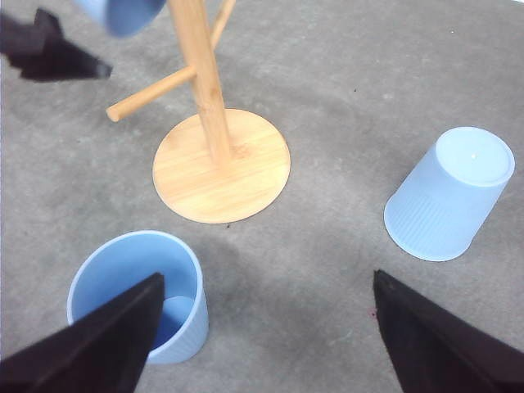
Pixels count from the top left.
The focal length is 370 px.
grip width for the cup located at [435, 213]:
7 centimetres
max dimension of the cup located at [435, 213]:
13 centimetres
